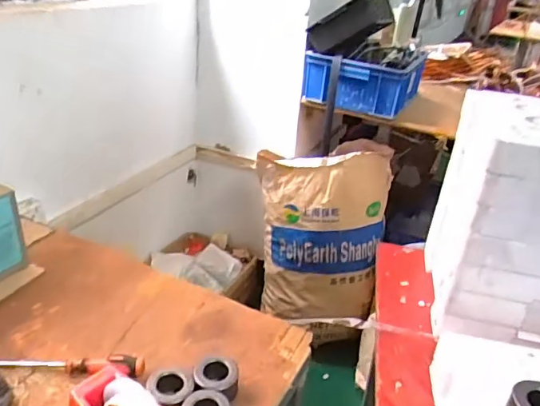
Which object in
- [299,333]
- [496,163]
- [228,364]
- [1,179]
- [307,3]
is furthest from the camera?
[307,3]

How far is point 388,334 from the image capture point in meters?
0.74

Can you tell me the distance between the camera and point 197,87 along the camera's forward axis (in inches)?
65.81

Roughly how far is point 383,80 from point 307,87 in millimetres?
236

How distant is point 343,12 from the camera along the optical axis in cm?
135.8

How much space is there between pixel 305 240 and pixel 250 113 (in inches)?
18.93

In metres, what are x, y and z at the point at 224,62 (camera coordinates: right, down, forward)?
(-0.150, -0.457, 1.614)

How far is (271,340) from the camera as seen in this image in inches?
30.33

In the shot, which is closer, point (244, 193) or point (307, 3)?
point (307, 3)

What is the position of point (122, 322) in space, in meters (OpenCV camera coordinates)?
(-0.230, 0.187, 0.773)

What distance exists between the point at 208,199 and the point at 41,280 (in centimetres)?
97.3

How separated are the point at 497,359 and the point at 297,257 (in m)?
0.88

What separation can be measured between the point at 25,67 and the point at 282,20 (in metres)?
0.72

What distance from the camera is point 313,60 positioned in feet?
4.74

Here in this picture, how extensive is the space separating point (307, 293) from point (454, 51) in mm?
1462

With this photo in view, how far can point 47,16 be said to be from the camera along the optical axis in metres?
1.06

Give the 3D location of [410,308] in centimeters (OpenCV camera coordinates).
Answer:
(23.2, 17.5, 82.0)

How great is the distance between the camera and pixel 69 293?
2.707ft

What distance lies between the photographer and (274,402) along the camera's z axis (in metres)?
0.67

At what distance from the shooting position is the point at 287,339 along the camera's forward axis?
77.7 centimetres

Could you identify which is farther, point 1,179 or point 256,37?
point 256,37

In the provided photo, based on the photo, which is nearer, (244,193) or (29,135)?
(29,135)

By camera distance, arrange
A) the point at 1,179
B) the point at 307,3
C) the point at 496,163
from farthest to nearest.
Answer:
the point at 307,3 → the point at 1,179 → the point at 496,163
